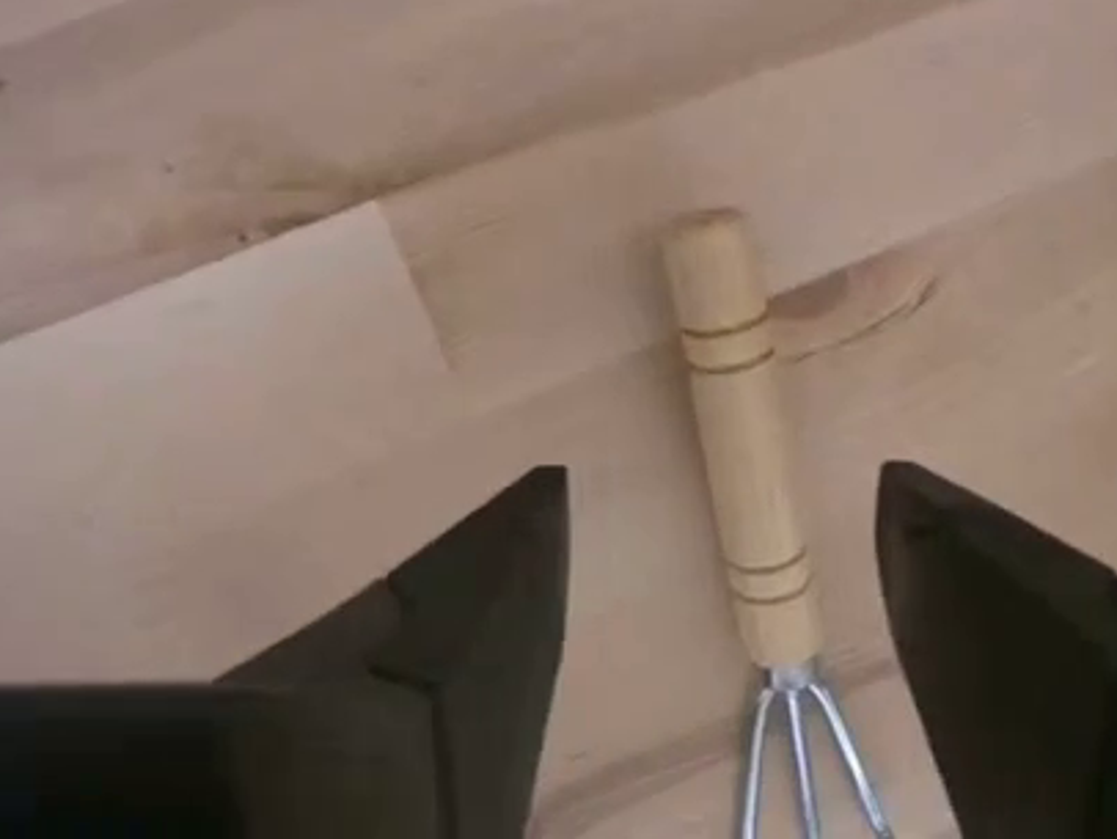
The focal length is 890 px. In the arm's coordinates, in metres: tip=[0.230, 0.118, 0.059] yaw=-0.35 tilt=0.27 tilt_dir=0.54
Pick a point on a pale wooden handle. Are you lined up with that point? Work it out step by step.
Pale wooden handle: pixel (711, 262)
Where the gripper would land: (637, 392)
Error right in the picture ~ 0.011 m
Error up in the picture ~ 0.026 m
Picture right, in the arm's axes = (cos(yaw), sin(yaw)) = (cos(-0.35), sin(-0.35)) = (0.939, -0.343)
Picture up, in the arm's axes = (-sin(yaw), cos(yaw)) = (0.343, 0.939)
Move = error right * picture right + error up * picture up = 0.011 * (0.939, -0.343) + 0.026 * (0.343, 0.939) = (0.019, 0.021) m
Target = tip + move = (0.230, 0.118) + (0.019, 0.021) = (0.249, 0.139) m
Length of the move = sqrt(0.019**2 + 0.021**2) = 0.028 m
Lined up (within 0.02 m)? 0.028 >= 0.02, so no
